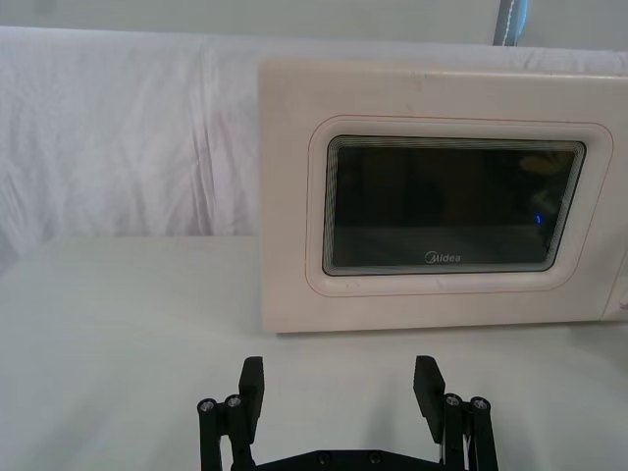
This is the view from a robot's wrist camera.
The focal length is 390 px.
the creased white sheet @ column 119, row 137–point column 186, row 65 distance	15.9 centimeters
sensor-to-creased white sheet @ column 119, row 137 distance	61.7 centimeters
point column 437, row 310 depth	37.7 centimeters
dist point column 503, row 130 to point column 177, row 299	38.2 centimeters
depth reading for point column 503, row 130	31.4 centimeters
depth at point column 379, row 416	30.5 centimeters
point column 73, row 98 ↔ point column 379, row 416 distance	62.2 centimeters
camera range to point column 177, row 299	45.6 centimeters
